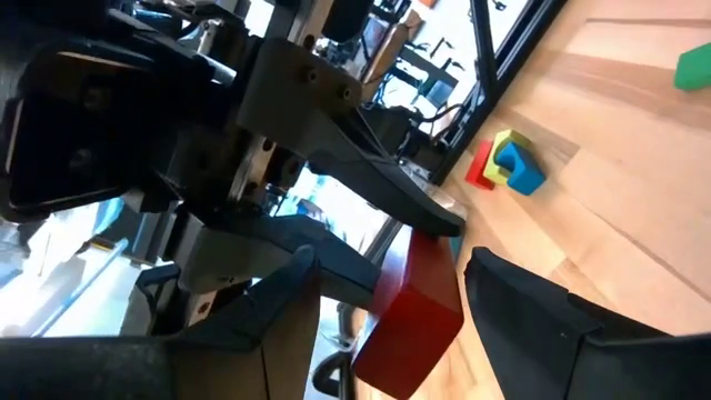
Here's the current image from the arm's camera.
does the spot at (140, 75) sit closer to the lens than the spot at (647, 26) does
(Y/N)

Y.

Less than 29 cm between the lens and the spot at (219, 232)? (Y/N)

Y.

Given the spot at (290, 302) and the spot at (616, 86), return the one closer to the camera.

The spot at (290, 302).

Give me the depth of the spot at (302, 37).

13.1 cm.

